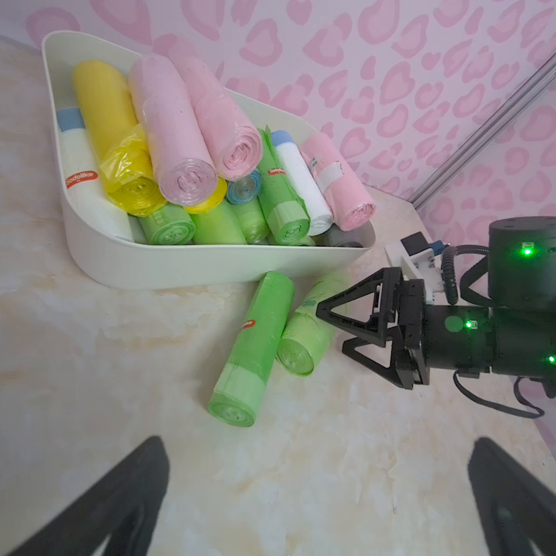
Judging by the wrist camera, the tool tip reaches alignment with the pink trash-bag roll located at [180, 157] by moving up.
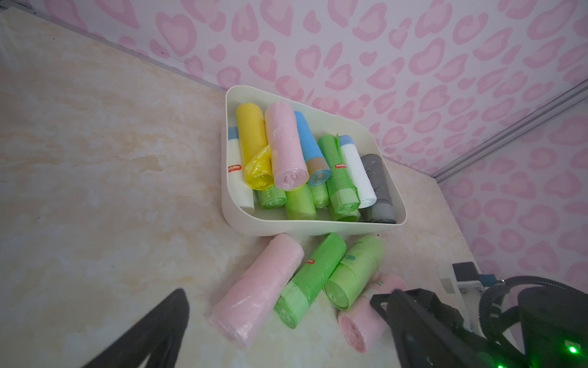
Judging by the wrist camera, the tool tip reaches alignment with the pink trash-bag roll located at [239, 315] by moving down.
